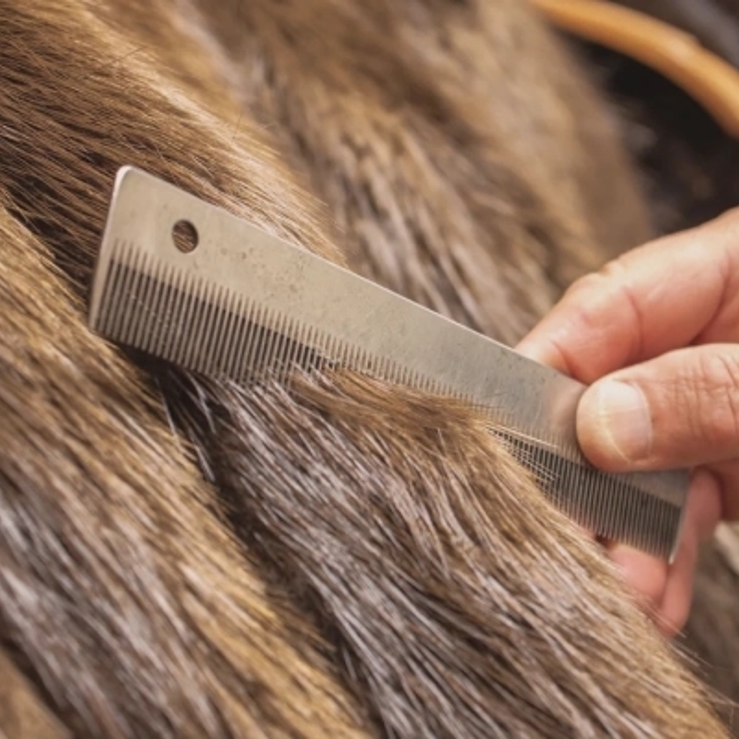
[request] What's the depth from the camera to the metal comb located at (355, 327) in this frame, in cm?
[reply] Approx. 30.6 cm
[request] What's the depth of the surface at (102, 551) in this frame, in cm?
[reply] Approx. 26.1 cm
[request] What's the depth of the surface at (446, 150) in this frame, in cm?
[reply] Approx. 41.1 cm
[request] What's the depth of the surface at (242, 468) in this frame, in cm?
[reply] Approx. 28.7 cm
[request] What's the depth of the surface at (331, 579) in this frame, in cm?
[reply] Approx. 28.3 cm
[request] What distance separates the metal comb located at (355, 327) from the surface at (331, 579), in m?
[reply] Approx. 0.061 m
